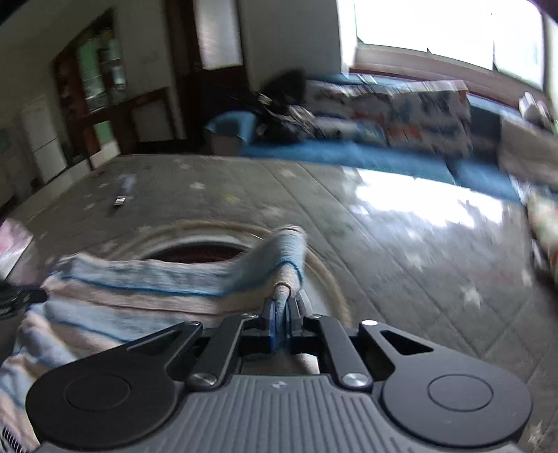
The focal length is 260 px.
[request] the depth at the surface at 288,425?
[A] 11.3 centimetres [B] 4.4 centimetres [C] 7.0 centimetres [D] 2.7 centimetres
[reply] B
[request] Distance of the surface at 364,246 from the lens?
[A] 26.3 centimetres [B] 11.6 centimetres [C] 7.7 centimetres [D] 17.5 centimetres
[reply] A
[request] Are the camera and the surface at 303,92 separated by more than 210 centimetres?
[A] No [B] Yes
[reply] A
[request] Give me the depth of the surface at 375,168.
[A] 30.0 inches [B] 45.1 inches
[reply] B
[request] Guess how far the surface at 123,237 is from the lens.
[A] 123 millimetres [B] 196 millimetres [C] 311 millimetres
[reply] C
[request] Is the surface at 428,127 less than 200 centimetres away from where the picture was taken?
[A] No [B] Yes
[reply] B
